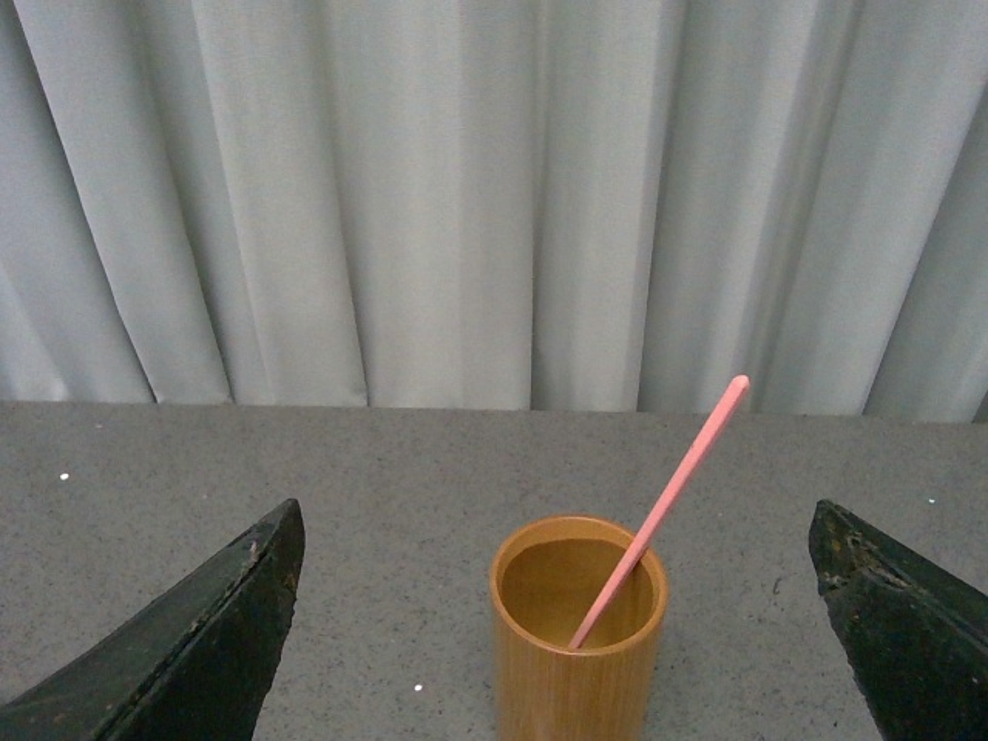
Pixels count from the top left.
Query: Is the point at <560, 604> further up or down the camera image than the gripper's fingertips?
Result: down
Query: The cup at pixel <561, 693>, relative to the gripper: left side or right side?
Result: right
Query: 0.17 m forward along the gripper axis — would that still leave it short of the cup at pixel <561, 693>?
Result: no
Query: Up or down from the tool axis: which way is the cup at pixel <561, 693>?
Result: down
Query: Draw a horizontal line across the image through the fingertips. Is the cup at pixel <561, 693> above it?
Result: no
